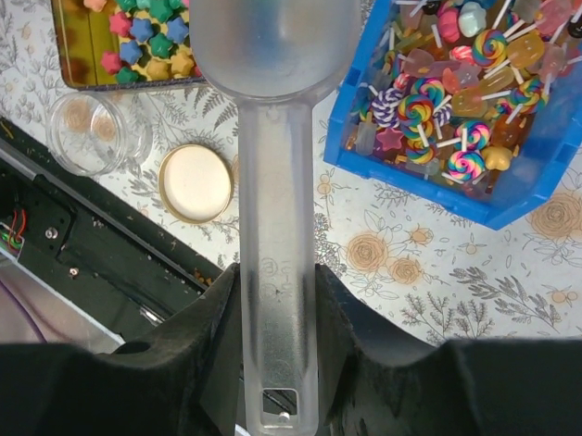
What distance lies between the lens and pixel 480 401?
3.1cm

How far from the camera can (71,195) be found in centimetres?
48.1

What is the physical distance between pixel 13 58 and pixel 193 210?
0.915ft

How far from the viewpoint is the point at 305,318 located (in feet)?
0.409

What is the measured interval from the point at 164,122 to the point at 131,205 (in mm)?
106

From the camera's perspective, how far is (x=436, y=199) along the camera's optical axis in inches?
13.06

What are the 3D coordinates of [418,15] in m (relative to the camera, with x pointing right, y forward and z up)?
(0.097, 0.306, 0.154)

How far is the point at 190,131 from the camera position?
42.4cm

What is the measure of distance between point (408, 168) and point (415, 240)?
8.9 centimetres

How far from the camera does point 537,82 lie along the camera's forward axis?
0.291 meters

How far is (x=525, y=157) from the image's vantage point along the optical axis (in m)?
0.295

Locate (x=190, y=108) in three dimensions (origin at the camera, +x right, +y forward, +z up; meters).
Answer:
(-0.106, 0.419, 0.115)

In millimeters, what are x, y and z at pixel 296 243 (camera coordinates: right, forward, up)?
(2, 126, -8)

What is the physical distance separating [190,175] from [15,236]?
26.5 centimetres

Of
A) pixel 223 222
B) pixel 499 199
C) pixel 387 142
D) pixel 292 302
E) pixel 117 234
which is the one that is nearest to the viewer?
pixel 292 302

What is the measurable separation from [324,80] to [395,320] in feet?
1.105

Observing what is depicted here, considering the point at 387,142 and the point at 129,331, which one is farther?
the point at 129,331

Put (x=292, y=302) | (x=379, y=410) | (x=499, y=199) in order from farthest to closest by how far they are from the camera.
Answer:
(x=499, y=199) → (x=292, y=302) → (x=379, y=410)

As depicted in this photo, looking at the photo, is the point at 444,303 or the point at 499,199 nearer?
the point at 499,199

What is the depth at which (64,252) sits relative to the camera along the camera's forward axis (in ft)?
1.604

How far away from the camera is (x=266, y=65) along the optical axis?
12.7 centimetres

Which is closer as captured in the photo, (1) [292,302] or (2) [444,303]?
(1) [292,302]

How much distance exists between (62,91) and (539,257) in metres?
0.529
